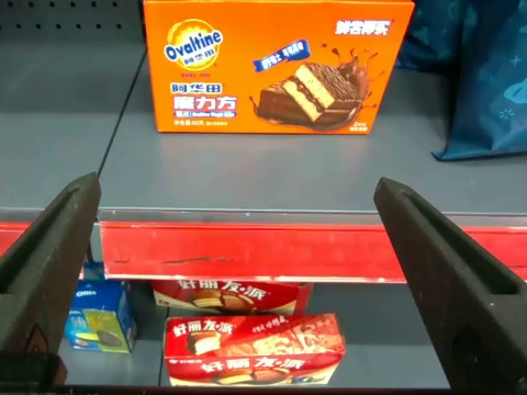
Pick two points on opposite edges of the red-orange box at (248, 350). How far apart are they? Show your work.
True size ≈ 23.6 cm
Edges: (165, 353), (345, 348)
Size in pixels = sqrt((345 - 165)^2 + (353 - 348)^2) = 180 px
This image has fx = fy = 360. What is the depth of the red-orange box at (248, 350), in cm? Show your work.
Depth = focal length * true size / size in pixels = 360 * 23.6 / 180 = 47.2 cm
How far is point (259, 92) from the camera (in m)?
0.269
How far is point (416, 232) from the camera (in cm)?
10.0
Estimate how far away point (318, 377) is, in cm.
51.4
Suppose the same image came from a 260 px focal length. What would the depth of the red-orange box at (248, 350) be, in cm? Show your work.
Depth = focal length * true size / size in pixels = 260 * 23.6 / 180 = 34.1 cm
